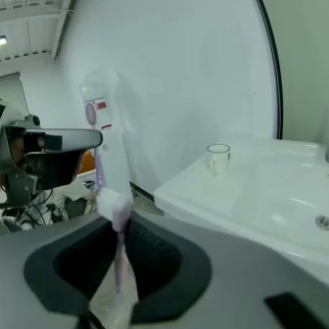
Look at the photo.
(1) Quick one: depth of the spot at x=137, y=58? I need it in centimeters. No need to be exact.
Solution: About 93 centimeters from the camera.
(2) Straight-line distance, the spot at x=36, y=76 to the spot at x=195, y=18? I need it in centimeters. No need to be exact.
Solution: That's roughly 376 centimeters.
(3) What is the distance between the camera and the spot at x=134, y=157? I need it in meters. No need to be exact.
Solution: Around 1.50 meters.
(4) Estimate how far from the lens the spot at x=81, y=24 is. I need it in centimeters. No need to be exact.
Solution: Maybe 117 centimeters.
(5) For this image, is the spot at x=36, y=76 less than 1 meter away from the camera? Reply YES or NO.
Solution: NO
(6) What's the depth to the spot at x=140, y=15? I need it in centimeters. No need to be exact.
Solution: Looks like 71 centimeters.
